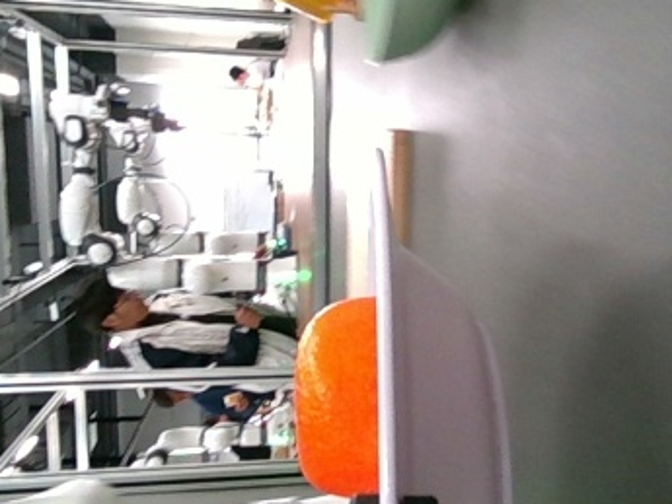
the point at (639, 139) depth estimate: 10.2 inches
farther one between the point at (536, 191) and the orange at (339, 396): the point at (536, 191)
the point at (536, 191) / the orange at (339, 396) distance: 7.4 inches
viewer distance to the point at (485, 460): 7.1 inches
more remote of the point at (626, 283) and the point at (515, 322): the point at (515, 322)
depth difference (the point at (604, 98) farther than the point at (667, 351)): 1.9 inches
